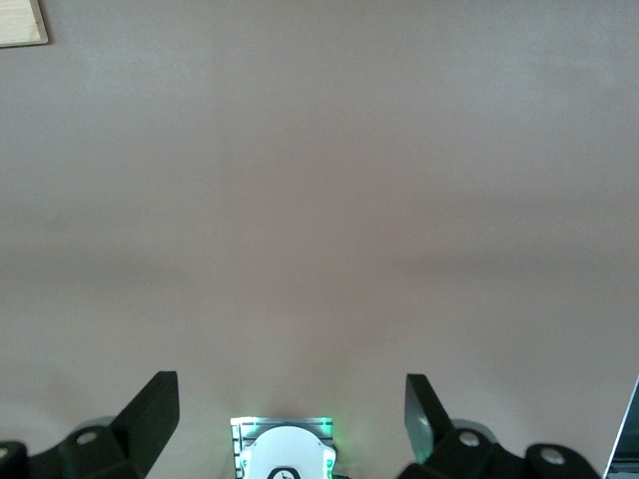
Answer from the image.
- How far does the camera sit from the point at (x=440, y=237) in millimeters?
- 628 millimeters.
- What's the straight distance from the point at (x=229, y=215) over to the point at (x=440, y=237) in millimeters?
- 342 millimeters.
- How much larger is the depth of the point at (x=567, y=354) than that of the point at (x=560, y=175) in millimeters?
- 111 millimeters.
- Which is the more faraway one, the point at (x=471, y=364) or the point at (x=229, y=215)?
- The point at (x=471, y=364).
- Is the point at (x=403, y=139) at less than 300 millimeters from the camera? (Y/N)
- N.
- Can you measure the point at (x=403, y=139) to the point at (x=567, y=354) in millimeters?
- 510 millimeters.
